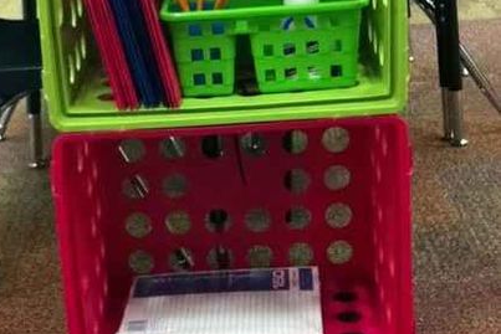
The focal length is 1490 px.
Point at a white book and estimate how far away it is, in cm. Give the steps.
Pixel: (225, 309)
Edges: (123, 317), (320, 307)
Apparent span = √((320 - 123)² + (317 - 307)²) = 197 px
Real span ≈ 26.8 cm
Depth = focal length × real span / apparent span = 1490 × 26.8 / 197 = 202.7 cm
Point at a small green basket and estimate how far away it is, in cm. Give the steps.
Pixel: (269, 30)
Edges: (172, 37), (358, 25)
Apparent span = √((358 - 172)² + (37 - 25)²) = 186 px
Real span ≈ 22.6 cm
Depth = focal length × real span / apparent span = 1490 × 22.6 / 186 = 181.0 cm
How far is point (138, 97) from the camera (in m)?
1.778
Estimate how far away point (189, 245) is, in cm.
217.1
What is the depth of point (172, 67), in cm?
177.8
